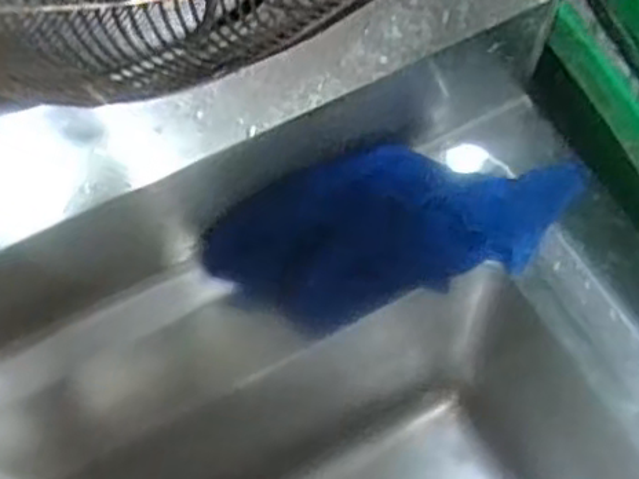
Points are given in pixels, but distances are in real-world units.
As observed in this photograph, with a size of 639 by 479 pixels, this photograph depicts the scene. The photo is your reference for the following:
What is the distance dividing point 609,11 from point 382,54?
124 mm

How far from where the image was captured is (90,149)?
419 millimetres

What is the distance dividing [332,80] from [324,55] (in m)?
0.013

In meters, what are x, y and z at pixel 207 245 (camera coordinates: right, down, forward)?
(-0.062, 0.003, 0.492)

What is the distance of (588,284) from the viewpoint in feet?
1.610

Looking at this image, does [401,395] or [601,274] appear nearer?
[601,274]

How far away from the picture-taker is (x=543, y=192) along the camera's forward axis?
20.01 inches

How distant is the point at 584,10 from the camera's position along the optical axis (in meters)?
0.475

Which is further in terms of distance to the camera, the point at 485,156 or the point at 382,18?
the point at 485,156

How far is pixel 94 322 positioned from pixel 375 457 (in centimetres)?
29.7

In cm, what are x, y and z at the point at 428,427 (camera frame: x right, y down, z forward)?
(8.7, 14.9, 70.4)

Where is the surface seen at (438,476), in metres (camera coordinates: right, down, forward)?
(0.093, 0.186, 0.695)

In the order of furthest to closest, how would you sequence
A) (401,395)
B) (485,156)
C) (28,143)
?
(401,395)
(485,156)
(28,143)

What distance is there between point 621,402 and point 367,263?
0.155 metres

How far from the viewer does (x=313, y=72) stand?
433mm

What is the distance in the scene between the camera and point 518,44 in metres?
0.491

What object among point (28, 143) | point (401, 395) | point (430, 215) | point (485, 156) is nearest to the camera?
point (28, 143)

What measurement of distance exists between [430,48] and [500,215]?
10.4cm

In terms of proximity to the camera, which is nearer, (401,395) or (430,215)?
(430,215)

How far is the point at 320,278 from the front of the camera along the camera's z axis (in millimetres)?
494

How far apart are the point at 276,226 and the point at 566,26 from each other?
194 millimetres

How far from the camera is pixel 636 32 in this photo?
0.449m

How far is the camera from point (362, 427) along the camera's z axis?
0.698 metres
